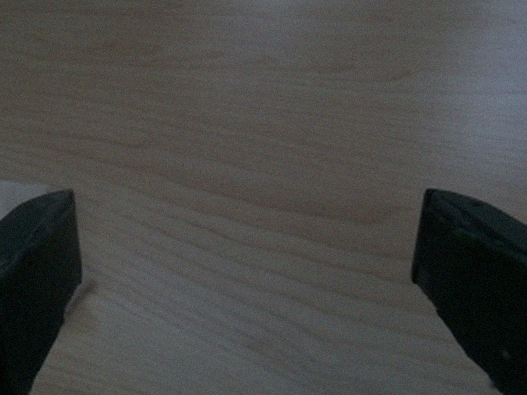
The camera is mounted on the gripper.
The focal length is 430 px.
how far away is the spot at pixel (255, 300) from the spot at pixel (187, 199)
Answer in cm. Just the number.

6.3

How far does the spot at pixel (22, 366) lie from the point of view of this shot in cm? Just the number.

6.7

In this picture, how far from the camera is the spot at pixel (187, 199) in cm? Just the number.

20.2

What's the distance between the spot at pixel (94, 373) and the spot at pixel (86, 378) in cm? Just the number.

0.3

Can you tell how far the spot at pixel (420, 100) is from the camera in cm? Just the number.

23.0

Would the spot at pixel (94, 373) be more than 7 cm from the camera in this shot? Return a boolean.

True

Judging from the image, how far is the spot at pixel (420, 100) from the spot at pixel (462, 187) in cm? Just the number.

6.1

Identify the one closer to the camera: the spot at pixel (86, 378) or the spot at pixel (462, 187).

spot at pixel (86, 378)

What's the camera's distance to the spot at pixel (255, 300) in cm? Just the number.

16.5

